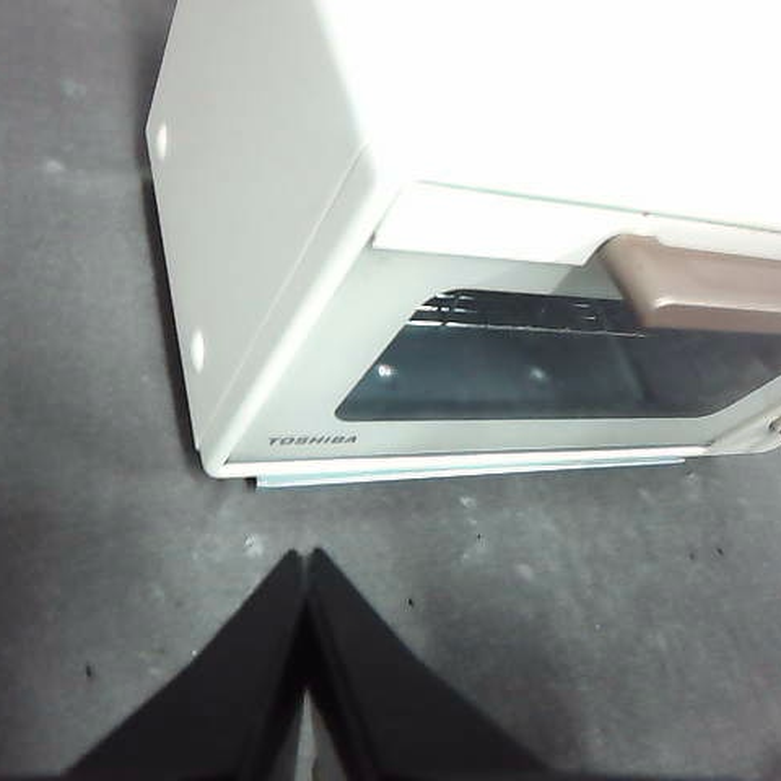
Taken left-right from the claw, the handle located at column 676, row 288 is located ten centimetres right.
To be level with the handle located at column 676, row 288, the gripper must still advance ten centimetres.
